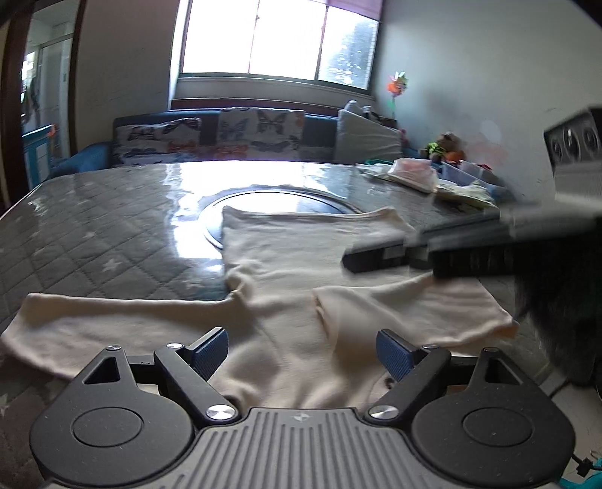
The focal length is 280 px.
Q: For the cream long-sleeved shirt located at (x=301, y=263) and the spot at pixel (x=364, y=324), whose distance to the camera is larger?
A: The cream long-sleeved shirt located at (x=301, y=263) sits farther back.
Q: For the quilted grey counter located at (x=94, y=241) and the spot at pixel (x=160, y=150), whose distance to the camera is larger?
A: The spot at pixel (x=160, y=150) sits farther back.
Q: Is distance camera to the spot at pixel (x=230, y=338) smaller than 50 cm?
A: Yes.
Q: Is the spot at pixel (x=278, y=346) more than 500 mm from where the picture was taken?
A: No.
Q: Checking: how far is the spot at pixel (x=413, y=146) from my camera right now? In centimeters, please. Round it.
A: It's about 228 cm away.
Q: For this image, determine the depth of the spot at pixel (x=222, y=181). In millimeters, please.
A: It's roughly 522 mm from the lens.
